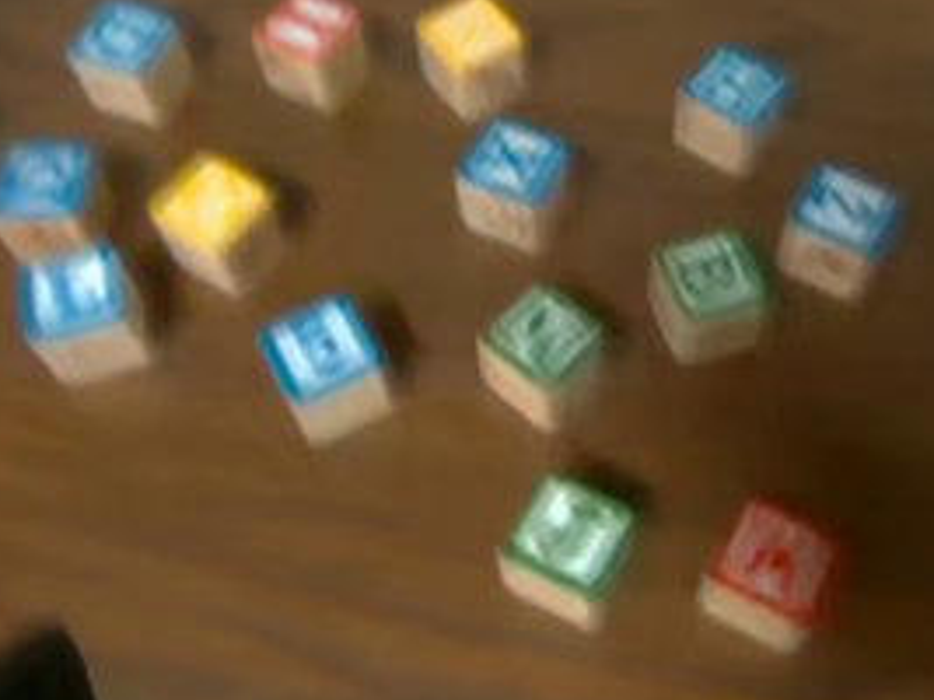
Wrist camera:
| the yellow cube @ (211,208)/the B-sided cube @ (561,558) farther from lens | the yellow cube |
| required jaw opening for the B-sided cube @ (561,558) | 33 mm |
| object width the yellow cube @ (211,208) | 45 mm |
